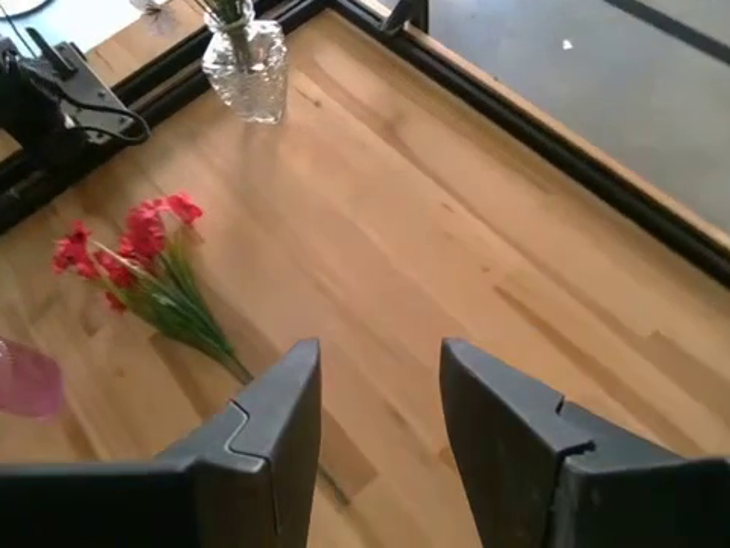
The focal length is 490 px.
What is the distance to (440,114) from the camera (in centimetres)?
53.6

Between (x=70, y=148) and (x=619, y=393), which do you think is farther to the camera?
(x=70, y=148)

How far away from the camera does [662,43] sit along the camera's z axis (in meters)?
1.655

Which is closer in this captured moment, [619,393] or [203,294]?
[619,393]

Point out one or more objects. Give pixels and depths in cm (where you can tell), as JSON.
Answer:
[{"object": "pink vase", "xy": [8, 373], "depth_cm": 38.5}, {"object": "glass vase", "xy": [247, 69]}, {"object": "red sprig", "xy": [130, 250], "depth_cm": 46.4}]

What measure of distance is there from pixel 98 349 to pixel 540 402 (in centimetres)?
47.6

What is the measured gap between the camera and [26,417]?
435 mm

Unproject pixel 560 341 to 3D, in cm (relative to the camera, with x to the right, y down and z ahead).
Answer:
(16.4, 5.7, 42.3)

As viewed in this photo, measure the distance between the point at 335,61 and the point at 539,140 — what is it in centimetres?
25.5

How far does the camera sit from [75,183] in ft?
1.786

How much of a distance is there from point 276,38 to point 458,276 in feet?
0.960

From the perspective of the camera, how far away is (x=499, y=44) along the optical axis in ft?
5.663

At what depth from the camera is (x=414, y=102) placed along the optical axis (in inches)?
21.49

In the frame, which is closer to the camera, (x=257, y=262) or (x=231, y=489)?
(x=231, y=489)

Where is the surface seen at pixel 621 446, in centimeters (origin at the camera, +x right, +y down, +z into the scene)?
(3.2, 2.2, 6.3)

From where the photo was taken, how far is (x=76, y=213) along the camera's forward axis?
0.527m

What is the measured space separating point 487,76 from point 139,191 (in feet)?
1.306

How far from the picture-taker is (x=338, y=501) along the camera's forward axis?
385 mm
